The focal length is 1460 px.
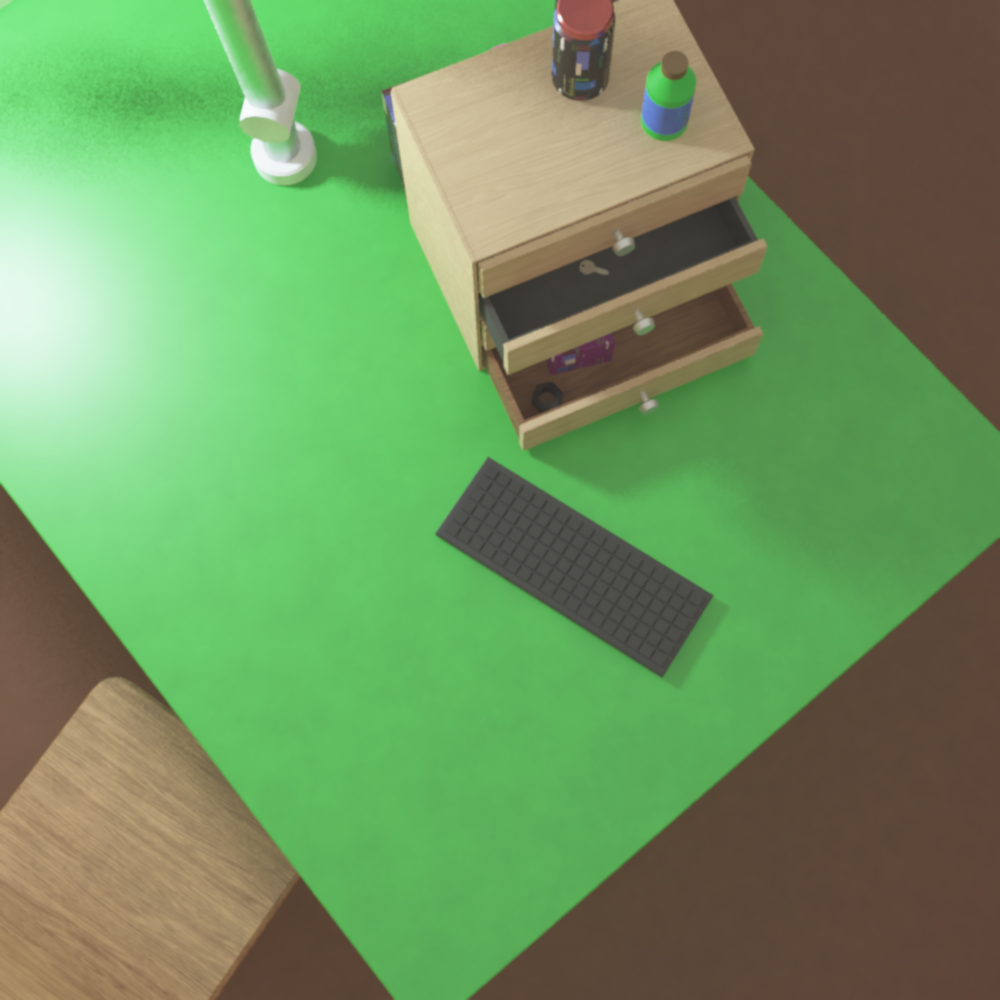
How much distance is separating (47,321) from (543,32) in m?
0.81

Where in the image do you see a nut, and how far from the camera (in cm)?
(546, 389), 201.3 cm

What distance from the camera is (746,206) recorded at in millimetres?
2111

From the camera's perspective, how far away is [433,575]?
196.0 cm

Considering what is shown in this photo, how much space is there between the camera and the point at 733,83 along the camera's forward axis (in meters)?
3.12

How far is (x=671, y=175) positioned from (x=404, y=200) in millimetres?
513

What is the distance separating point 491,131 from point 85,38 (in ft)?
2.62

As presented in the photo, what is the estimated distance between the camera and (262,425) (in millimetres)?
2023

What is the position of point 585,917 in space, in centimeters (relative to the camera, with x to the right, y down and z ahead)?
(15.5, 75.5, 264.1)

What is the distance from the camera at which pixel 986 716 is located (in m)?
2.74

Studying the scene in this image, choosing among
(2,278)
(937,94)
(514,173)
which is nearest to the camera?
(514,173)

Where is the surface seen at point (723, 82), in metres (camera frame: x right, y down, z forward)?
(0.478, -0.894, 3.126)

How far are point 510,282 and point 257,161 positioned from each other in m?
0.53

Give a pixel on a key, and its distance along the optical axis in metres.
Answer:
[591, 268], 1.887 metres

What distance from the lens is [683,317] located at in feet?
6.74

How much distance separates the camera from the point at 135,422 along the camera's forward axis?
2027mm

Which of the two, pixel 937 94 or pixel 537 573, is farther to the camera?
pixel 937 94

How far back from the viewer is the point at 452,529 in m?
1.96

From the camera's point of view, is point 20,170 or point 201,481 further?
point 20,170
